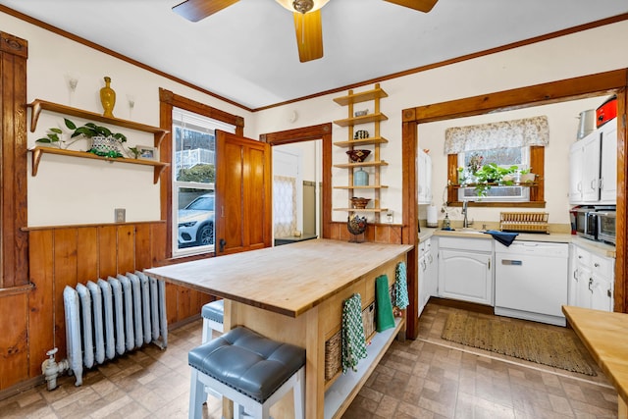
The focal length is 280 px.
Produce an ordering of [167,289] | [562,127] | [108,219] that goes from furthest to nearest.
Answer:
1. [562,127]
2. [167,289]
3. [108,219]

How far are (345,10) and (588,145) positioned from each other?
109 inches

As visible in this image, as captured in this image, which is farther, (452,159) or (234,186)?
(452,159)

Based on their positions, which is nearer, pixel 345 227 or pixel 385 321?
pixel 385 321

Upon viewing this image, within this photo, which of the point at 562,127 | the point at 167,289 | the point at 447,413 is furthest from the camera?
the point at 562,127

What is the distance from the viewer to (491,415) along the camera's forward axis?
5.64 ft

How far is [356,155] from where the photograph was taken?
2869 mm

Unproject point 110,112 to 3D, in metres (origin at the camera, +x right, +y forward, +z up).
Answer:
(-1.65, 2.27, 0.79)

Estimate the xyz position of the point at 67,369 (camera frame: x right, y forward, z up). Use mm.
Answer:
(-1807, 2049, -1171)

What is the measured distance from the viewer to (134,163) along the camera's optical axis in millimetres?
2506

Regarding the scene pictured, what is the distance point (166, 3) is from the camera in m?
1.79

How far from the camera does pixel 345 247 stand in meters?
2.52

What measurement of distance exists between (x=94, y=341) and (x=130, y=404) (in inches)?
24.1

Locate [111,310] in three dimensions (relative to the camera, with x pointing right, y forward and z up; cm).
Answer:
(-153, 211, -76)

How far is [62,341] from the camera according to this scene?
2109 mm

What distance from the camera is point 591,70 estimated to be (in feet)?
6.61

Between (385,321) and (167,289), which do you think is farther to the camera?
(167,289)

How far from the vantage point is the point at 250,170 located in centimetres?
337

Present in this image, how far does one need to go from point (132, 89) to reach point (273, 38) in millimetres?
1383

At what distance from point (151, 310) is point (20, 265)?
92 cm

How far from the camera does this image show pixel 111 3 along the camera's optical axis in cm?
180

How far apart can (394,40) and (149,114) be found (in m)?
2.27

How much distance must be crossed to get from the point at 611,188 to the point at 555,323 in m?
1.49
